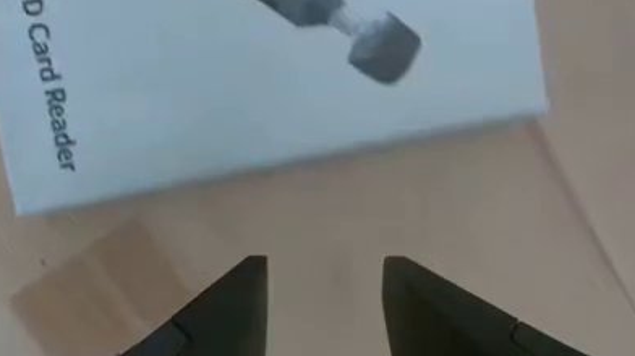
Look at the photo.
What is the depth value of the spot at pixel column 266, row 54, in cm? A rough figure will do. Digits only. 10
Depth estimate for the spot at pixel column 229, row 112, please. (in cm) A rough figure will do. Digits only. 10
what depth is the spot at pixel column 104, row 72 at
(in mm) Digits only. 99
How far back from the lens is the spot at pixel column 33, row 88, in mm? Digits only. 97
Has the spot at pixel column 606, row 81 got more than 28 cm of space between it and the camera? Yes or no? No
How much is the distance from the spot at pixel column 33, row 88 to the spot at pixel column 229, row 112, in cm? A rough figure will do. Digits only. 4
